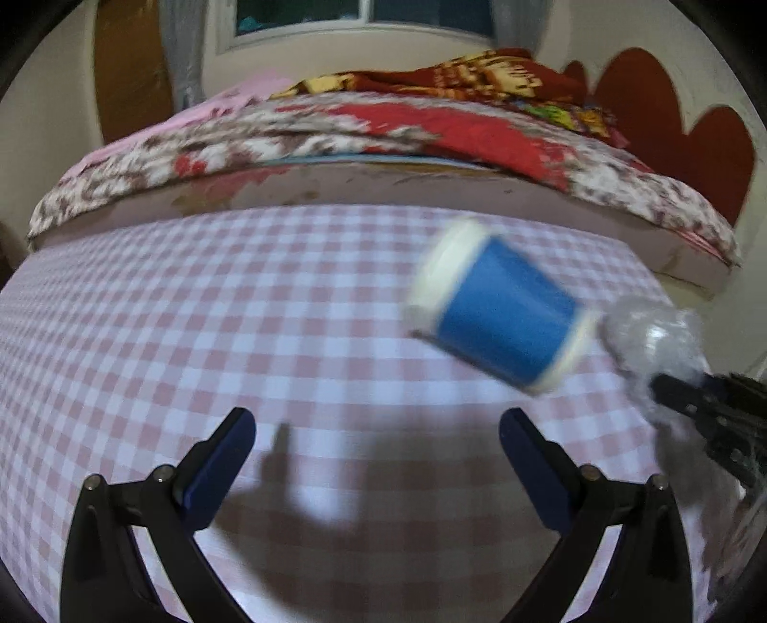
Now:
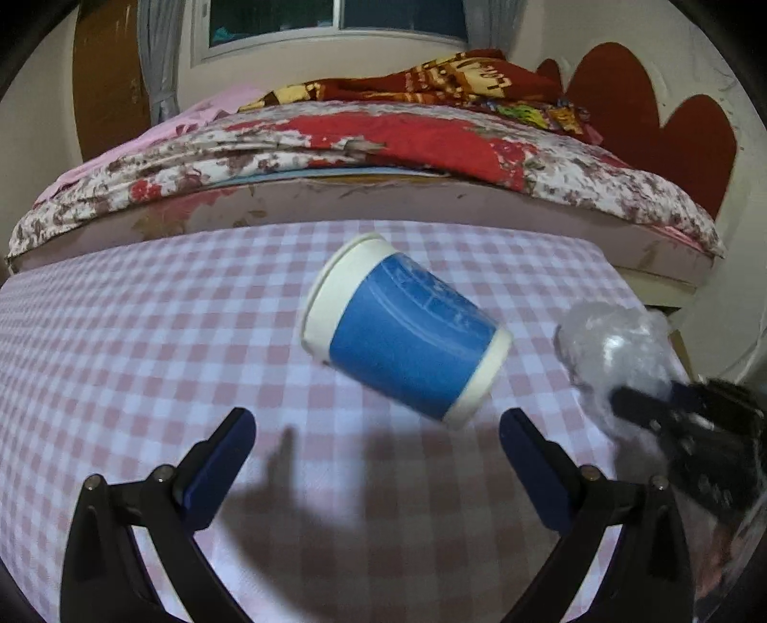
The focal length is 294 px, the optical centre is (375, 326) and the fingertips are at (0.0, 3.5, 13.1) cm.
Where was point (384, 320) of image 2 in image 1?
[497, 295]
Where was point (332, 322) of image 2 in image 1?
[448, 294]
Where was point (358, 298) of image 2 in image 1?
[476, 274]
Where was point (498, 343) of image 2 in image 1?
[577, 323]
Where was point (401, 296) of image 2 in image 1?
[508, 273]
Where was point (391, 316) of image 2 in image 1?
[503, 291]
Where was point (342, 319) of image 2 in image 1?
[460, 291]
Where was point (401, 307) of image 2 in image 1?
[508, 284]
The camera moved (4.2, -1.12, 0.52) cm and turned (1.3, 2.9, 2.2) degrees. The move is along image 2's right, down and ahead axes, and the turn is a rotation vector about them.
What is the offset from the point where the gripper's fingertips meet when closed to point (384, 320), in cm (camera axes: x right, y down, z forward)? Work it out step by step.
Same point in image 1: (497, 295)
Lens distortion: too large to triangulate
Depth ≈ 11.5 cm
Right of the camera = (x - centre x) · depth / focal length = (384 - 375) · 11.5 / 294 = 0.4 cm
Down from the camera = (y - centre y) · depth / focal length = (320 - 326) · 11.5 / 294 = -0.2 cm
Offset = (right, down, depth) - fingertips = (0.4, -0.2, 11.5) - (0.0, 3.5, 13.1) = (0.4, -3.7, -1.6) cm
Would the fingertips close on that exact spot? no
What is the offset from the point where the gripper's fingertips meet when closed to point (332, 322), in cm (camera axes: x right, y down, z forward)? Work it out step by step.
Same point in image 1: (448, 294)
Lens distortion: small
Corrected for the turn = (448, 294) rotated by (-1.3, -2.9, -2.2) degrees = (431, 299)
Disparity in x = 431 - 332 = 99 px
Pixels from centre = 431 - 375 = 56 px
Depth = (focal length · move right - pixels from centre · move ahead) / disparity = (294 · 4.2 - 56 · 0.52) / 99 = (1234.8 - 29.12) / 99 = 1205.68 / 99 = 12.2 cm
Right of the camera = (x - centre x) · depth / focal length = (332 - 375) · 12.2 / 294 = -1.8 cm
Down from the camera = (y - centre y) · depth / focal length = (322 - 326) · 12.2 / 294 = -0.2 cm
Offset = (right, down, depth) - fingertips = (-1.8, -0.2, 12.2) - (0.0, 3.5, 13.1) = (-1.8, -3.7, -0.9) cm
Would the fingertips close on that exact spot? no
